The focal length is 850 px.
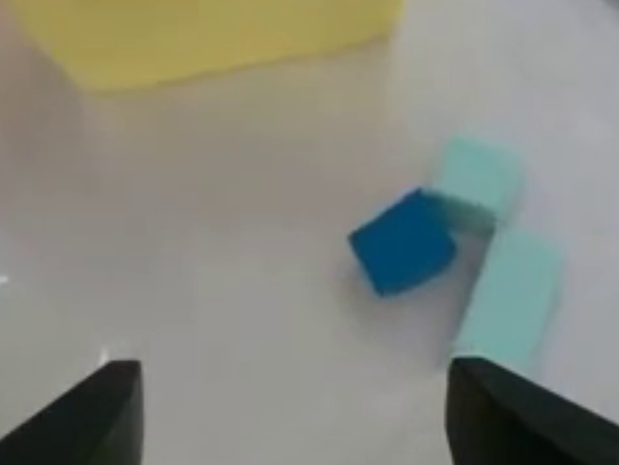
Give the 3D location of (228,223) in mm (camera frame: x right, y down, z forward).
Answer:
(-39, -4, 400)

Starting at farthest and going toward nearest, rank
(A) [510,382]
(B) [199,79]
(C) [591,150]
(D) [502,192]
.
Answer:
(B) [199,79] → (C) [591,150] → (D) [502,192] → (A) [510,382]

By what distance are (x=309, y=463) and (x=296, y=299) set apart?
7.3cm

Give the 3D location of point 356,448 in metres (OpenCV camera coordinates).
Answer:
(0.019, 0.089, 0.351)

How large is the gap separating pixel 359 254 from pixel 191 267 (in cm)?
8.1

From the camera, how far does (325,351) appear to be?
1.212 ft

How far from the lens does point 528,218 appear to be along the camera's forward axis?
382 millimetres

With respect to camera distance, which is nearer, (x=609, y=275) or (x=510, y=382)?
(x=510, y=382)

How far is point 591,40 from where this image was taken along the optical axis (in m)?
0.413

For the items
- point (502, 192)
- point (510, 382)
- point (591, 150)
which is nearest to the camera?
point (510, 382)

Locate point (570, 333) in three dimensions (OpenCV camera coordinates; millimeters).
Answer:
(107, 42, 360)

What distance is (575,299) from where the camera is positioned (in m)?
0.365

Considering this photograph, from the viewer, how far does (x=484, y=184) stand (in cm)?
35.9

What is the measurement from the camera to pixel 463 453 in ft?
0.349

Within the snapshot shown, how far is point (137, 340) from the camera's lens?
38.2 cm

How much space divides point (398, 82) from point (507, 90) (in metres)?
0.051

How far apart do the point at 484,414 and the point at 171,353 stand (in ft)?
0.957

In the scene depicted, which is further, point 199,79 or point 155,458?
point 199,79

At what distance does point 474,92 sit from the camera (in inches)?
16.19

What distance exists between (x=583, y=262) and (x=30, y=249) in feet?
0.839

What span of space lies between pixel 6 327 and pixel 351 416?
0.168 m

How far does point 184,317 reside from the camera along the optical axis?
0.384m

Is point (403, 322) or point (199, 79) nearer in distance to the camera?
point (403, 322)
